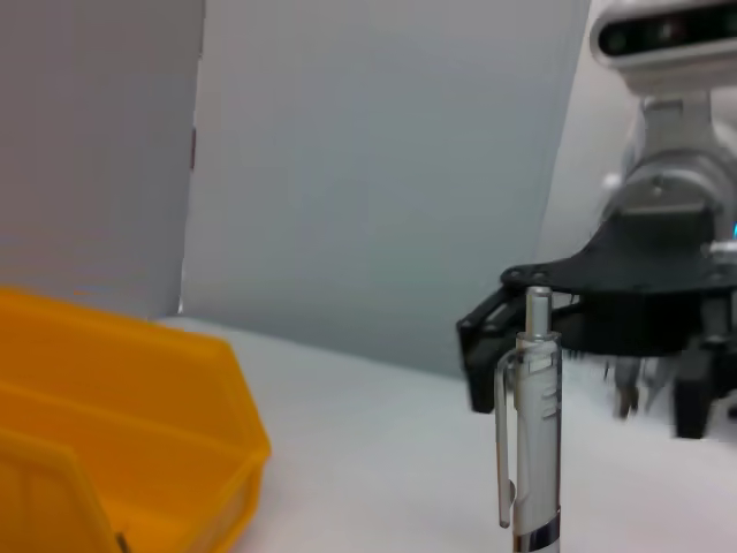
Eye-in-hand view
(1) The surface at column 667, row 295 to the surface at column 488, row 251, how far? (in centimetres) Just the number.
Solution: 51
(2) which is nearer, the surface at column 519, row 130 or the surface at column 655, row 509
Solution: surface at column 655, row 509
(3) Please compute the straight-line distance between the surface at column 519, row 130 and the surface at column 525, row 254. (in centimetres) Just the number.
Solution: 14
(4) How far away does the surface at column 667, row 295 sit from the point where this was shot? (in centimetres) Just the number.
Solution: 26
